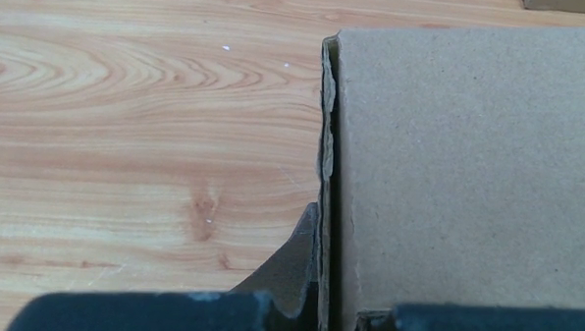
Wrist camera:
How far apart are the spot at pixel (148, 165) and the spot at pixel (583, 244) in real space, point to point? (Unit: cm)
Roughly 24.3 centimeters.
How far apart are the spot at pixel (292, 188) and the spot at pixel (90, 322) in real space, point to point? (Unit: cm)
Roughly 22.9 centimeters.
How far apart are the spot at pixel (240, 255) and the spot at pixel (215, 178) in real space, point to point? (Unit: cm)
Roughly 5.1 centimeters.
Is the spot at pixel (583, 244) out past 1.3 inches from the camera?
Yes.
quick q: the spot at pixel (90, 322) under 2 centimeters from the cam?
No.
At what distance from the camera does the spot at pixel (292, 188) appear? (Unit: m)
Roughly 0.262 meters.
